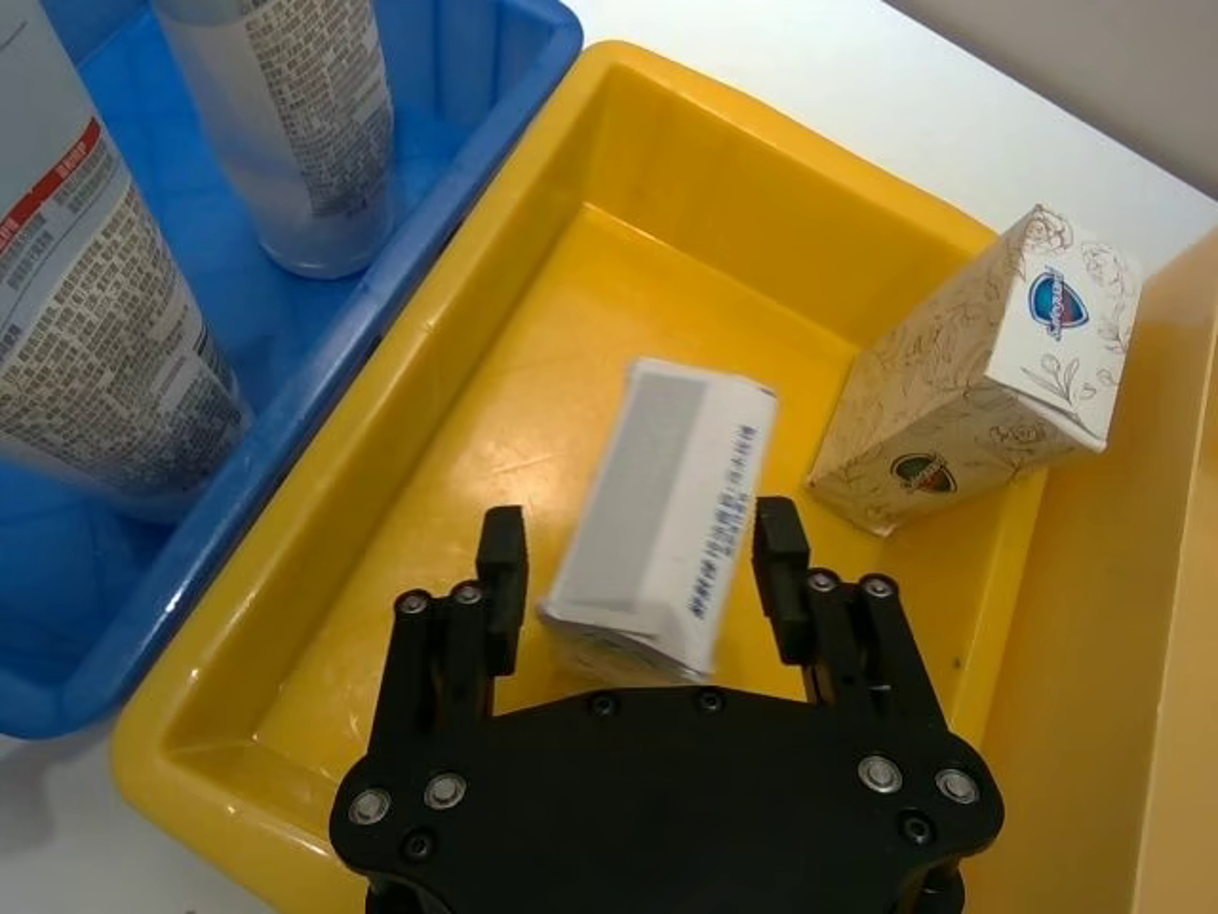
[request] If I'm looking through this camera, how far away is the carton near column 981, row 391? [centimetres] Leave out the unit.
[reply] 18.0
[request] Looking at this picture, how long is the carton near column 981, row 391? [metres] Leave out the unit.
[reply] 0.110
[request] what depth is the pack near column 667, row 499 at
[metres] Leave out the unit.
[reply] 0.162
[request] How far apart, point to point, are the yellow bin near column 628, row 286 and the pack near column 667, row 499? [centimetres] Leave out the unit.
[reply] 13.5
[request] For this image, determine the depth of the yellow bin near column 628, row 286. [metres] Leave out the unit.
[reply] 0.276
